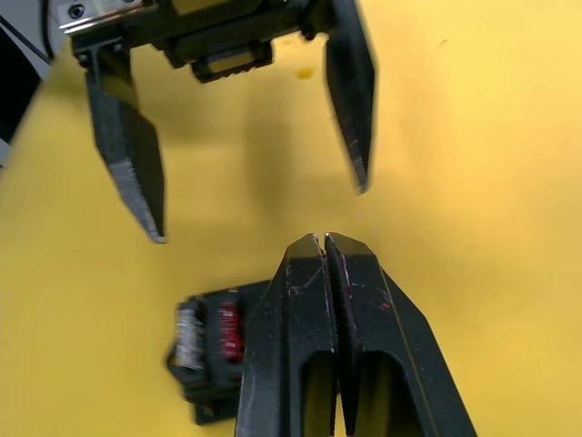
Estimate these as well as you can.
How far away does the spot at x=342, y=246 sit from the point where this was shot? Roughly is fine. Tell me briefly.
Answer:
3 inches.
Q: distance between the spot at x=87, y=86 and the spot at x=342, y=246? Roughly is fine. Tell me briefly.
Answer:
Best guess: 4 inches.
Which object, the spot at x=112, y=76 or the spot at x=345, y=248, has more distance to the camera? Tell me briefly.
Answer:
That's the spot at x=112, y=76.
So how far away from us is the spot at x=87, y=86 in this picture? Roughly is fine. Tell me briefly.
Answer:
The spot at x=87, y=86 sits about 5 inches away.
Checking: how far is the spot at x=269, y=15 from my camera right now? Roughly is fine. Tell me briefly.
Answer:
Close to 5 inches.
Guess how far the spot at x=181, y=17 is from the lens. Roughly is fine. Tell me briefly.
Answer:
Its depth is about 5 inches.
